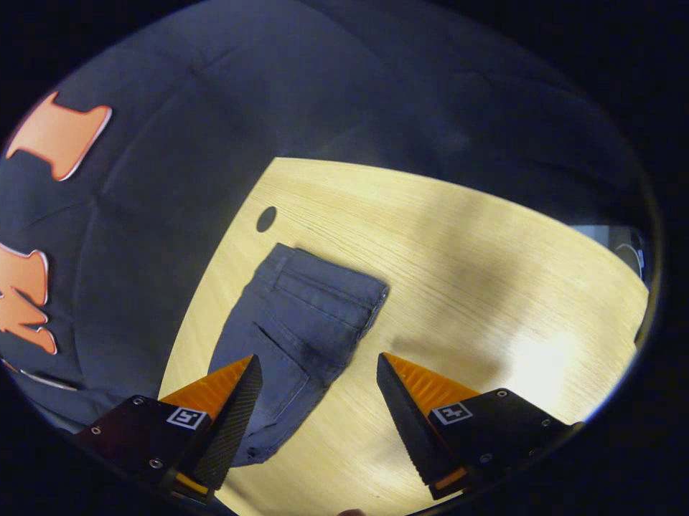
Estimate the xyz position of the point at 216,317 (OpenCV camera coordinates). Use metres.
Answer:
(-0.244, 0.130, 0.379)

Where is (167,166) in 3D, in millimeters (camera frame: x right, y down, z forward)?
(-316, -199, 297)

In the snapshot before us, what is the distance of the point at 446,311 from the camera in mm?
175

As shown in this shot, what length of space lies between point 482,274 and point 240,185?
482 millimetres

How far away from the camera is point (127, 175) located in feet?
0.790

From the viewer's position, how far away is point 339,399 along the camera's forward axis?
0.184 metres

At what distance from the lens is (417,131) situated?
0.467 metres

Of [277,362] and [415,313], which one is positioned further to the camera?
[277,362]

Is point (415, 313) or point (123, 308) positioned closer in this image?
point (415, 313)

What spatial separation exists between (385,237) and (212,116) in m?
0.406

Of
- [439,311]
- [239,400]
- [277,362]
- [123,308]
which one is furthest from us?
[123,308]

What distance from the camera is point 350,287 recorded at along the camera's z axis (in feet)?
0.746

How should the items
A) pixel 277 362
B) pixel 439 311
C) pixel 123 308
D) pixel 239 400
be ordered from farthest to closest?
pixel 123 308, pixel 277 362, pixel 439 311, pixel 239 400

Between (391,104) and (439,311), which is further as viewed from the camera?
(391,104)

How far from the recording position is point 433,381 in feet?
0.317

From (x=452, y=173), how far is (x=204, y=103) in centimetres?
63.1

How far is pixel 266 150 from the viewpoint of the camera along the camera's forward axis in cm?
44.2

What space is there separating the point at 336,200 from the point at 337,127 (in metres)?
0.296

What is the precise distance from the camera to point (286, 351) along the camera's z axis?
0.772ft

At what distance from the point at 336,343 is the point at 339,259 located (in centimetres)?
10.6

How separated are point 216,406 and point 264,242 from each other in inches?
12.91

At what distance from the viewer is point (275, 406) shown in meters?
0.209

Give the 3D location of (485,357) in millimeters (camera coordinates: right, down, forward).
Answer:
(114, 85, 139)
